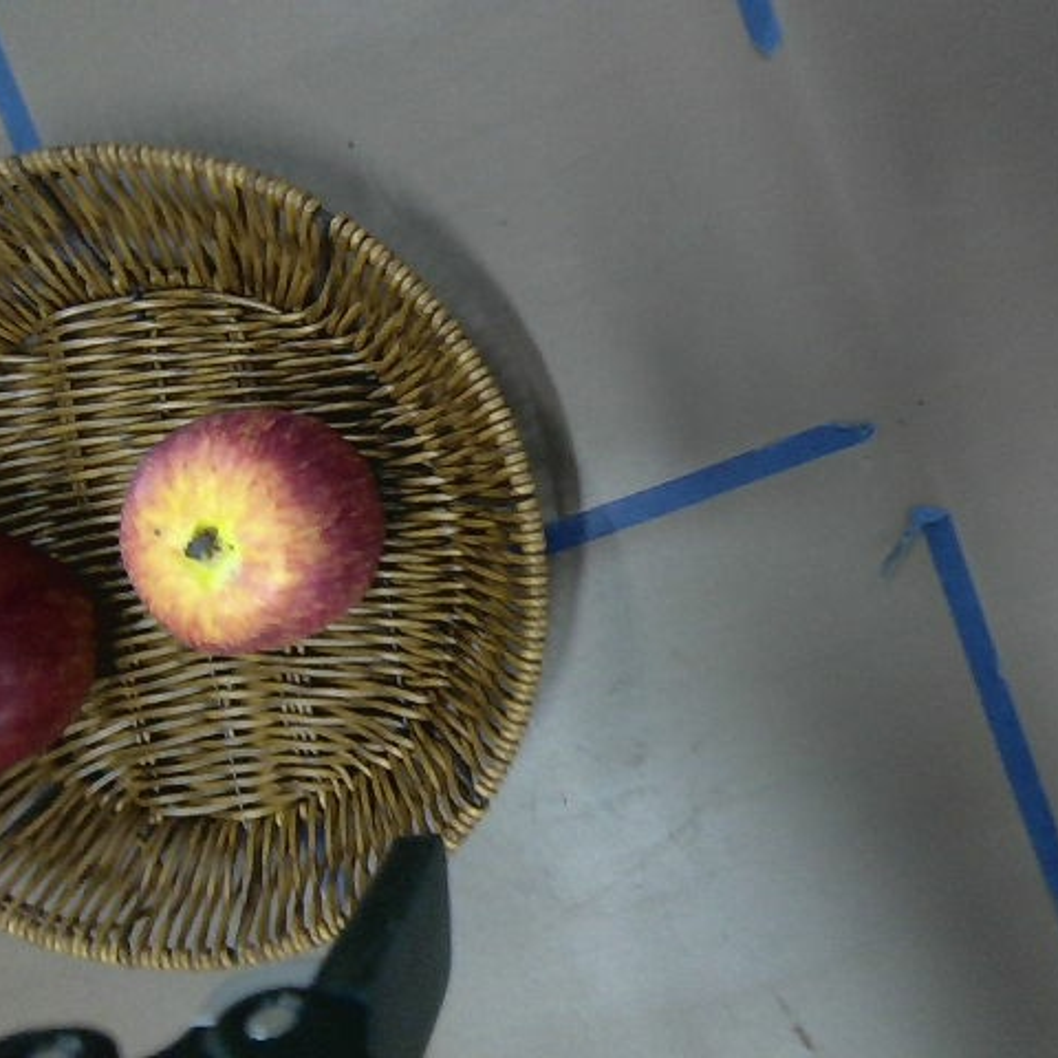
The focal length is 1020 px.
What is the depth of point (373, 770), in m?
0.343
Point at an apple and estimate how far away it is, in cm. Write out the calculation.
Pixel: (254, 512)
Endpoints: (235, 410), (267, 648)
Size in the image = sqrt((267 - 235)^2 + (648 - 410)^2) = 240 px
Real size ≈ 6.6 cm
Depth = focal length * real size / size in the image = 1020 * 6.6 / 240 = 28.1 cm
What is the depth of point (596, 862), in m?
0.350
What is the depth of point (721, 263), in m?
0.324
